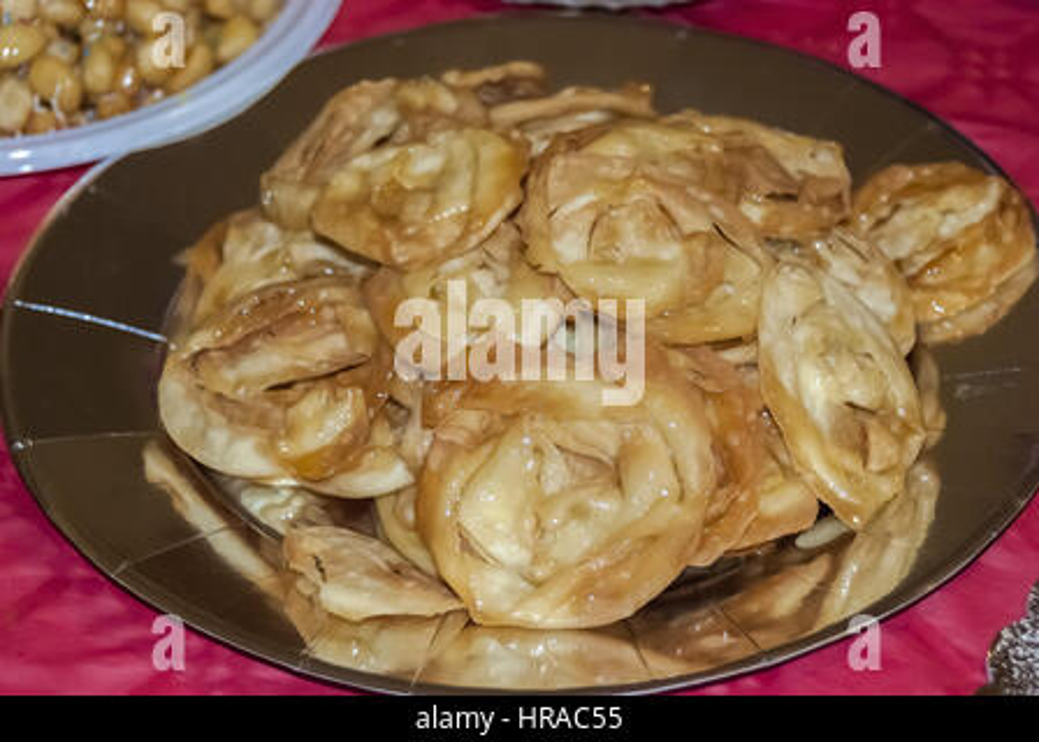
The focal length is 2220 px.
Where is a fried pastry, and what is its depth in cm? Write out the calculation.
Pixel: (567, 499)
Edge pixels: (425, 541), (710, 453)
Apparent size = √((710 - 425)² + (541 - 453)²) = 298 px
Physical size ≈ 8.0 cm
Distance from the camera = focal length × physical size / apparent size = 2220 × 8.0 / 298 = 59.6 cm
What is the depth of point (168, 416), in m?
0.645
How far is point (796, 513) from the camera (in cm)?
61.2
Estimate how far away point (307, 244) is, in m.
0.672
